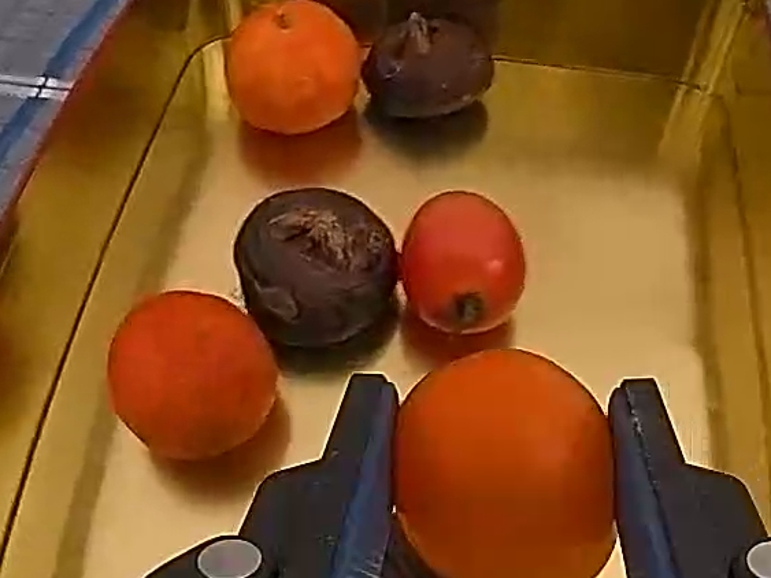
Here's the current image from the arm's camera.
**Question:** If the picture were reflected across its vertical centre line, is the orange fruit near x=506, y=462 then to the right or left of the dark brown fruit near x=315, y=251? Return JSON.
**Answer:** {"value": "left"}

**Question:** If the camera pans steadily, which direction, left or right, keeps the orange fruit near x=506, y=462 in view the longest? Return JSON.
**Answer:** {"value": "right"}

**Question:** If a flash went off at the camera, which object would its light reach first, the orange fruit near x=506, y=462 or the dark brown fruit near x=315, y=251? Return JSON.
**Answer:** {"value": "the orange fruit"}

